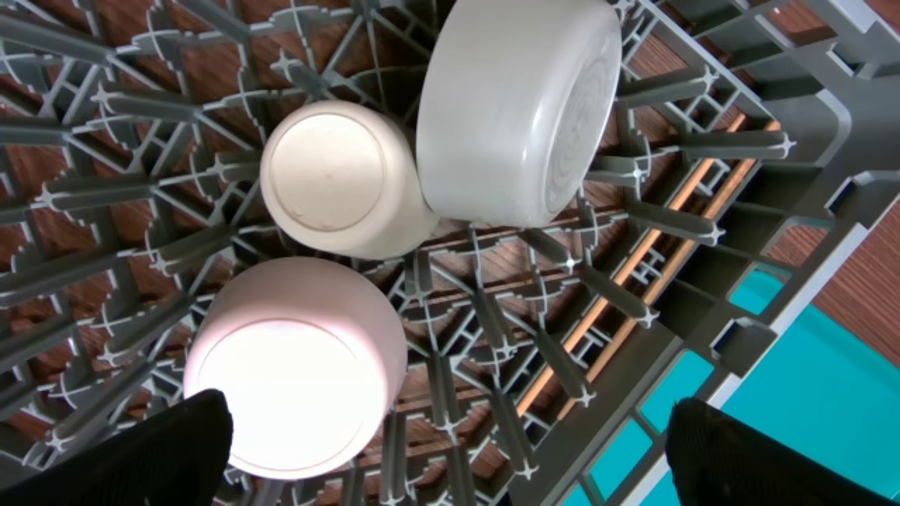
Query: Report the depth value at the small bowl at pixel (x=526, y=58). No need to be exact. Tell me briefly.
Result: 160 mm.
Query: How far do I need to slide sideways to line up with the small bowl at pixel (x=526, y=58)? No need to be exact. Answer in a sentence.
Result: I'd say 27 mm right.
Query: Up or down relative to the camera picture to get the arm pointing at the small bowl at pixel (x=526, y=58)? Tell me briefly.
Result: Up, in its own frame.
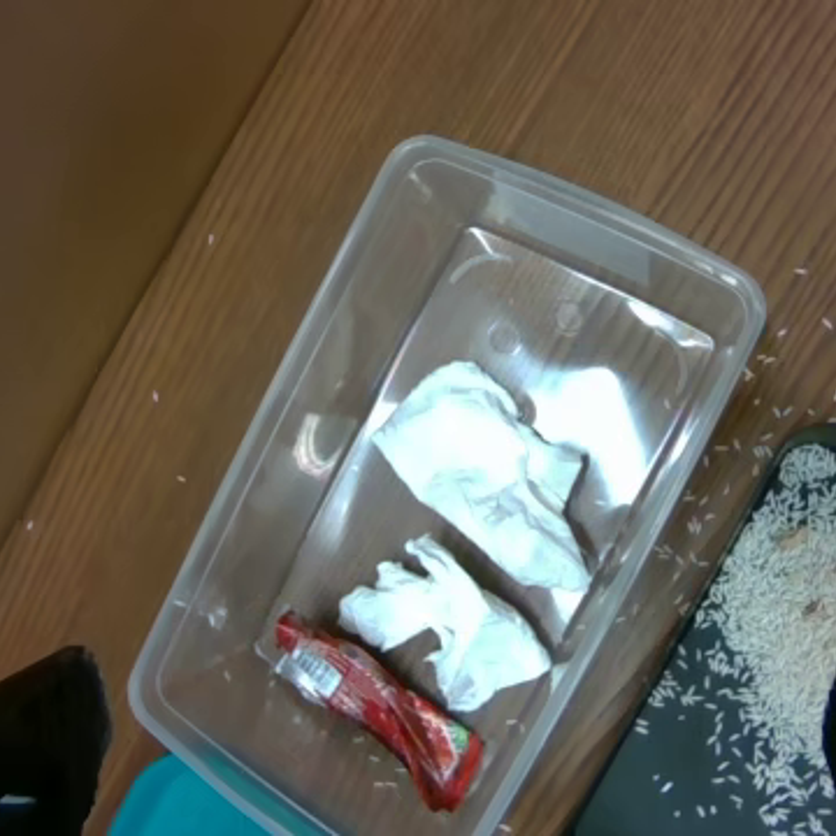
Query: Report the depth value at the red wrapper at pixel (x=326, y=665). No need to be exact. Tell me briefly.
Result: 422 mm.
Query: How far do I need to slide sideways to line up with the red wrapper at pixel (x=326, y=665)? No need to be exact. Answer in a sentence.
Result: I'd say 78 mm left.
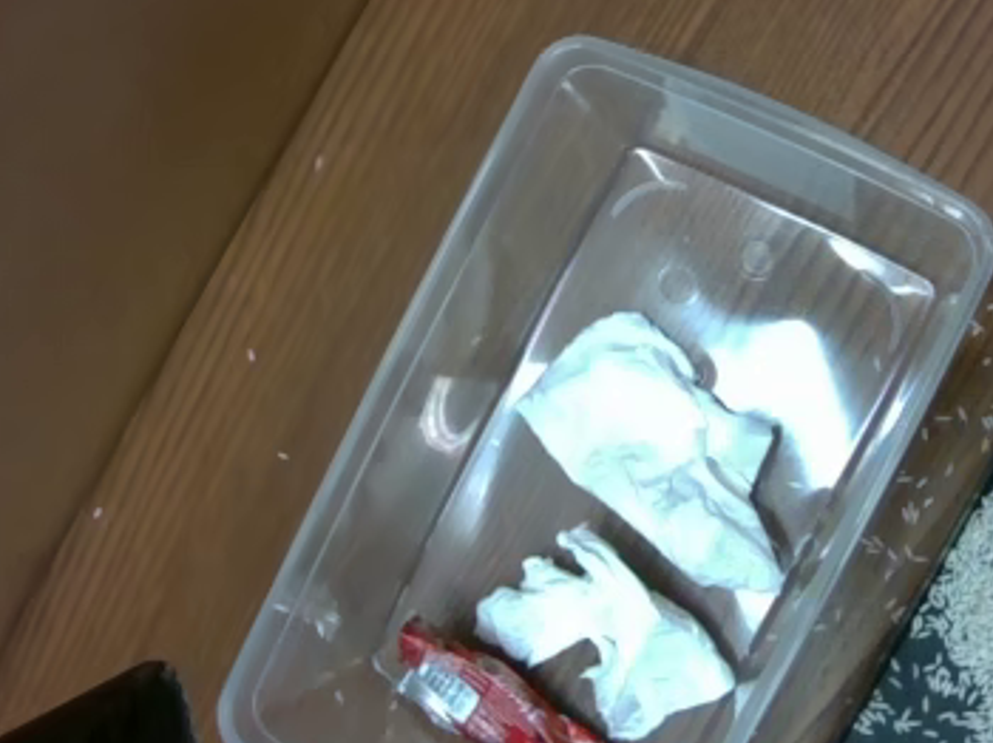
Query: Report the depth value at the red wrapper at pixel (x=461, y=684). No need to be exact. Tell me briefly.
Result: 414 mm.
Query: How far do I need to slide sideways to line up with the red wrapper at pixel (x=461, y=684)? No need to be exact. Answer in a sentence.
Result: I'd say 76 mm left.
